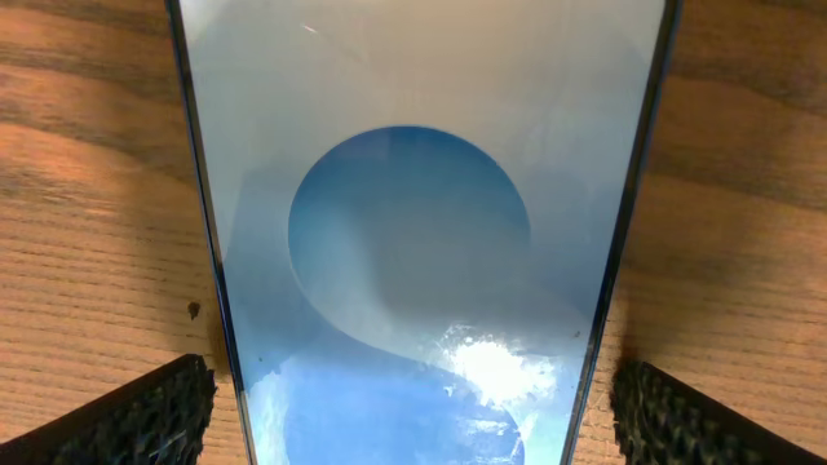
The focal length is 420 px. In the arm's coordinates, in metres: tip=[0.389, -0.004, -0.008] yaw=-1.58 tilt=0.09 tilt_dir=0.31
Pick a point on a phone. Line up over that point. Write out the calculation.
Phone: at (420, 129)
Where the gripper would land: (412, 381)
Error right in the image ≈ 0.000 m
Error up in the image ≈ 0.057 m
Image right, in the arm's axes = (cos(yaw), sin(yaw)) = (cos(-1.58), sin(-1.58)) = (-0.009, -1.000)
Image up, in the arm's axes = (-sin(yaw), cos(yaw)) = (1.000, -0.009)
Move = error right × image right + error up × image up = 0.000 × (-0.009, -1.000) + 0.057 × (1.000, -0.009) = (0.057, -0.001) m
Target = tip + move = (0.389, -0.004) + (0.057, -0.001) = (0.446, -0.005) m
Distance to move = √(0.057² + (-0.001)²) = 0.057 m
Lined up before the move (within 0.02 m)? 0.057 ≥ 0.02, so no
